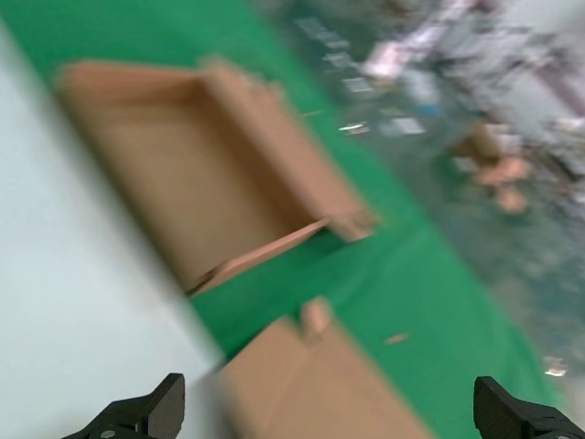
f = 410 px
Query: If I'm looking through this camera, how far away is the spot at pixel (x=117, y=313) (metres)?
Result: About 0.300 m
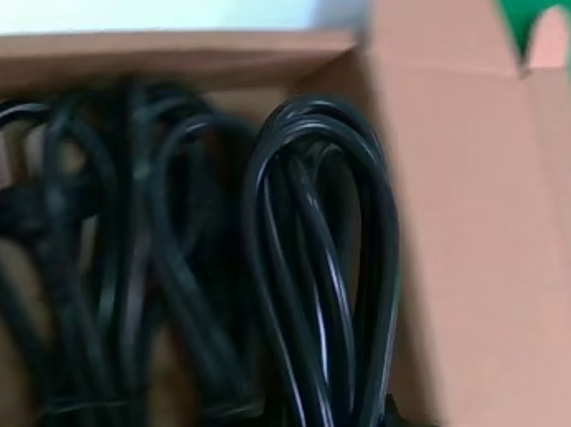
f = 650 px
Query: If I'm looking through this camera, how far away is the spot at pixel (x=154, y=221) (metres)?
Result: About 0.196 m
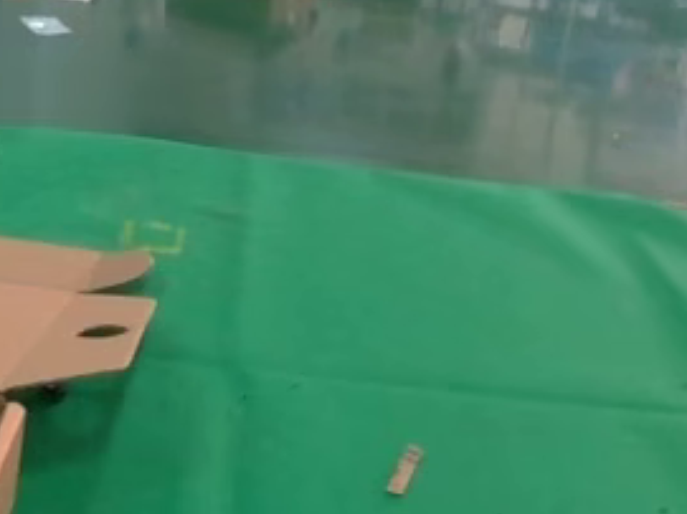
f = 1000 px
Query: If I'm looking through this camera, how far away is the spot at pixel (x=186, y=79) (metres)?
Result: About 3.060 m
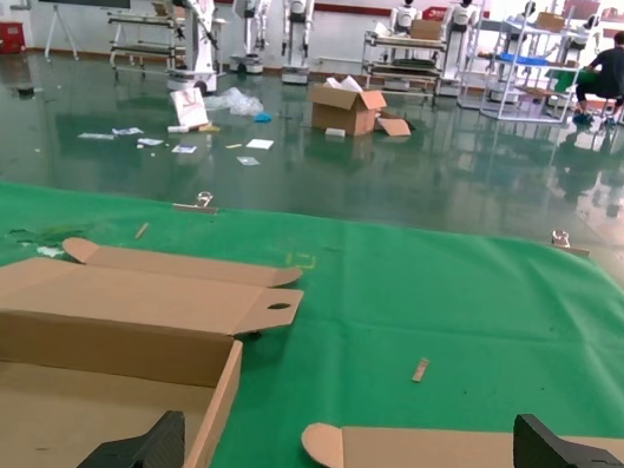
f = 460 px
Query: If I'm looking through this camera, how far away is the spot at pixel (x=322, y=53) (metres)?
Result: About 5.936 m
